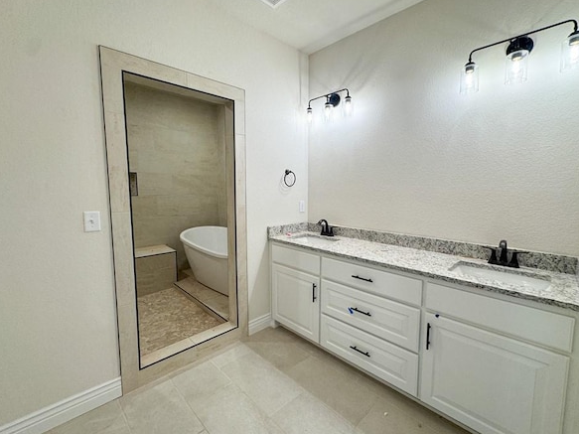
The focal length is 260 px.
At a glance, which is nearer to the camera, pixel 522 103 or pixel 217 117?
pixel 522 103

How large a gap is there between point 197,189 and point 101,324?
278cm

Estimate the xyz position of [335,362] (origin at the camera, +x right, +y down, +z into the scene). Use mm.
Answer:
(364, 1149, 2099)

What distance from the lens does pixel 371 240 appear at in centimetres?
234

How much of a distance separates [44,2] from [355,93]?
213 centimetres

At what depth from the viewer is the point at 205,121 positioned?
429 cm

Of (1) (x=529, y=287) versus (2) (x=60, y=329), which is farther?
(2) (x=60, y=329)

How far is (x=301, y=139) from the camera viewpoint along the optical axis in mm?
2731

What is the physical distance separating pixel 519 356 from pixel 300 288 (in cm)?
144

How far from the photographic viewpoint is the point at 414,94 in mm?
2000

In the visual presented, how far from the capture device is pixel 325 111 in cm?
256

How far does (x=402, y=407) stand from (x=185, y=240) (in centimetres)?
302

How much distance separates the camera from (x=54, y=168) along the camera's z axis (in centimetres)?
148

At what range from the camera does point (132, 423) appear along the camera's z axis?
5.23 feet

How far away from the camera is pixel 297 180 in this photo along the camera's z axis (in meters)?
2.73

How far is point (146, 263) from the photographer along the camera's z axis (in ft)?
11.0

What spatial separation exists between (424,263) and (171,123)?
3.82m

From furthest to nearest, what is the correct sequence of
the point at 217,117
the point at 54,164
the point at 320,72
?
the point at 217,117 → the point at 320,72 → the point at 54,164

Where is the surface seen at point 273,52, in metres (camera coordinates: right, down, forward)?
(-0.14, -1.53, 2.41)

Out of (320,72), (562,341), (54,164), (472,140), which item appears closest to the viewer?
(562,341)

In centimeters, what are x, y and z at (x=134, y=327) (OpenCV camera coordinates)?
(-104, 74, 182)

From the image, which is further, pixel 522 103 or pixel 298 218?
pixel 298 218

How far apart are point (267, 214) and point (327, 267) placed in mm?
812
